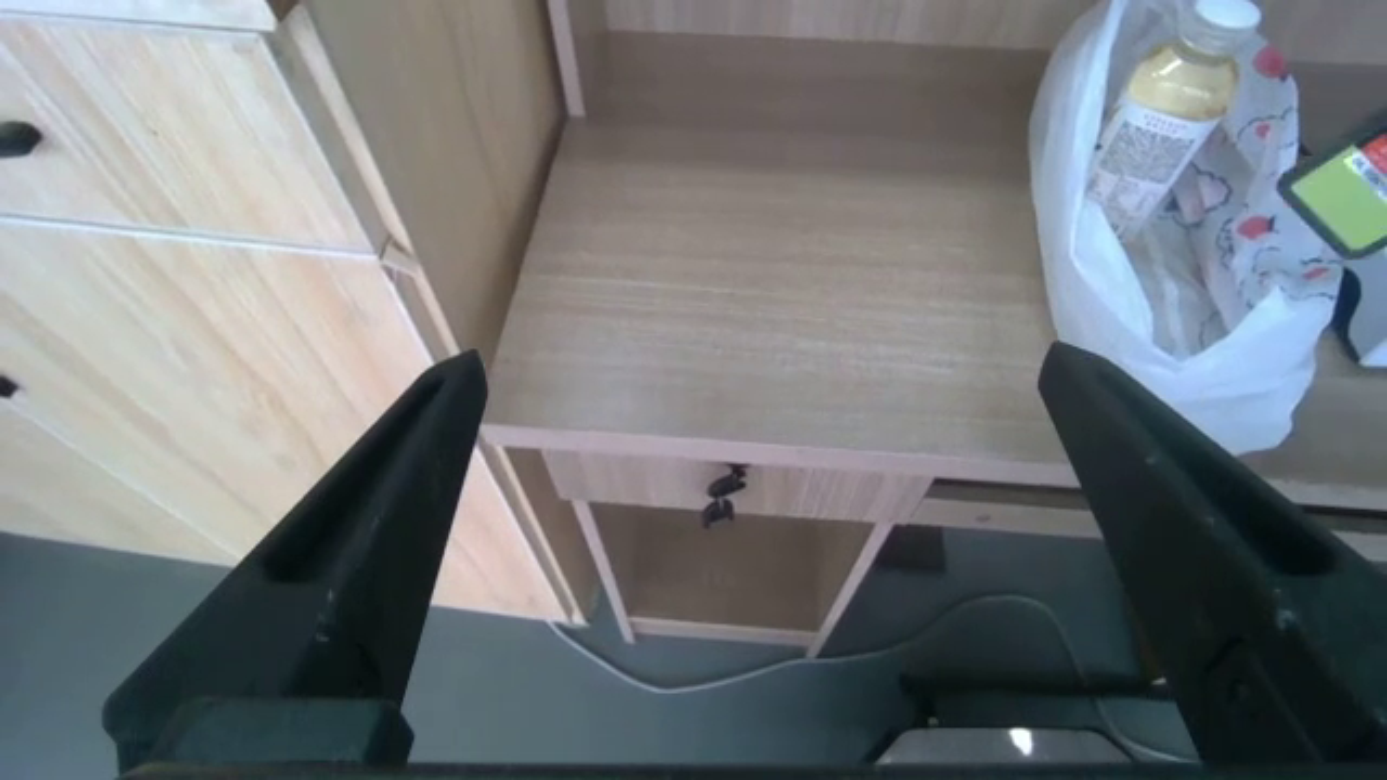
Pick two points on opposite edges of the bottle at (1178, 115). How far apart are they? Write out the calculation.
Actual size: about 6.2 cm
Edge pixels: (1129, 82), (1208, 135)
Size in pixels = sqrt((1208 - 1129)^2 + (135 - 82)^2) = 95 px
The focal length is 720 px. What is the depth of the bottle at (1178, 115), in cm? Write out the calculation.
Distance from the camera = focal length * actual size / size in pixels = 720 * 6.2 / 95 = 47.0 cm
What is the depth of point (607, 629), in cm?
111.9
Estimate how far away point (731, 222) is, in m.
0.582
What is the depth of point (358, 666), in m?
0.085
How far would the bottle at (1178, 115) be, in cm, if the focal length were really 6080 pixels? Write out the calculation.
Distance from the camera = focal length * actual size / size in pixels = 6080 * 6.2 / 95 = 396.8 cm
